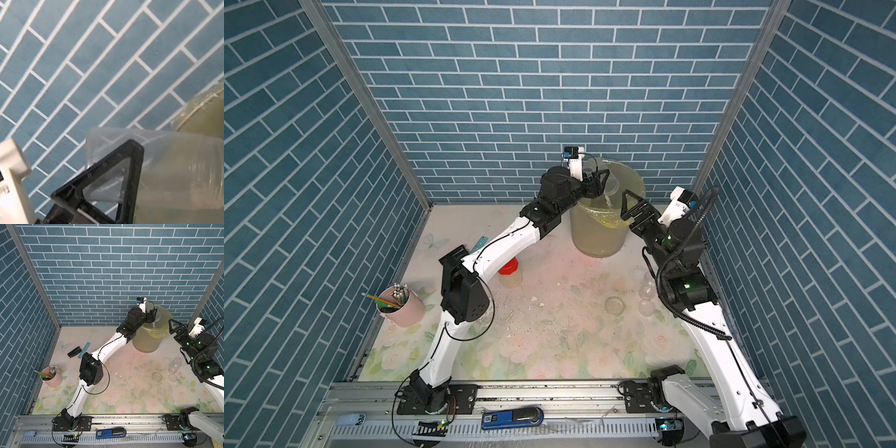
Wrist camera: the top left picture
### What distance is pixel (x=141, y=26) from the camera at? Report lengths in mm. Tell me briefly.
From where the picture was taken, pixel (x=141, y=26) is about 482 mm away.

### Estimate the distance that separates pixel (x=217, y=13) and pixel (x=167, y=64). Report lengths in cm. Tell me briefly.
The distance from pixel (x=217, y=13) to pixel (x=167, y=64) is 10.1 cm.

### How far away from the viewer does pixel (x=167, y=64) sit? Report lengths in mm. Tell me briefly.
From where the picture was taken, pixel (x=167, y=64) is about 503 mm away.

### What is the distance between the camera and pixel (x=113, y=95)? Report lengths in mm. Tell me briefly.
The distance from the camera to pixel (x=113, y=95) is 549 mm.

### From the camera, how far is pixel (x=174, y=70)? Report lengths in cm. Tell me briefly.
From where the picture was taken, pixel (x=174, y=70) is about 50.6 cm away.

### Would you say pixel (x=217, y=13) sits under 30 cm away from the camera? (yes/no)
No

